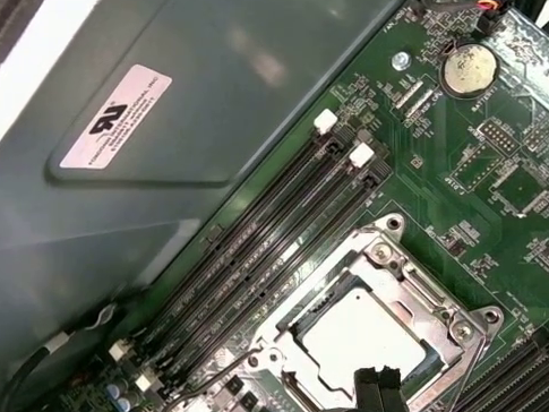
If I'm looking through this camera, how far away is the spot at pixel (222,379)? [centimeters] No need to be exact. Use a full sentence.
Looking through the camera, the spot at pixel (222,379) is about 22cm away.
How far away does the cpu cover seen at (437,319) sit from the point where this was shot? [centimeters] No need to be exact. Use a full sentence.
The cpu cover seen at (437,319) appears at a camera distance of 18cm.
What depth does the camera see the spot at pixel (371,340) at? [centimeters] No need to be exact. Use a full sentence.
The spot at pixel (371,340) appears at a camera distance of 19cm.
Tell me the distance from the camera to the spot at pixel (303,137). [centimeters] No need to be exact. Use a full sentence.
Looking through the camera, the spot at pixel (303,137) is about 20cm away.
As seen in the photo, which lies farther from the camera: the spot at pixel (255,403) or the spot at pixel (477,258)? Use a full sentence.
Between the spot at pixel (255,403) and the spot at pixel (477,258), the one lying at greater depth is the spot at pixel (255,403).
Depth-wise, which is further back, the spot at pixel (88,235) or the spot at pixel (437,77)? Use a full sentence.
Of the pair the spot at pixel (88,235) and the spot at pixel (437,77), the one farther out is the spot at pixel (437,77).
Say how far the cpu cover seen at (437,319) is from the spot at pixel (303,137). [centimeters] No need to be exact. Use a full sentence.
Taking depth into account, the cpu cover seen at (437,319) and the spot at pixel (303,137) are 10cm apart.
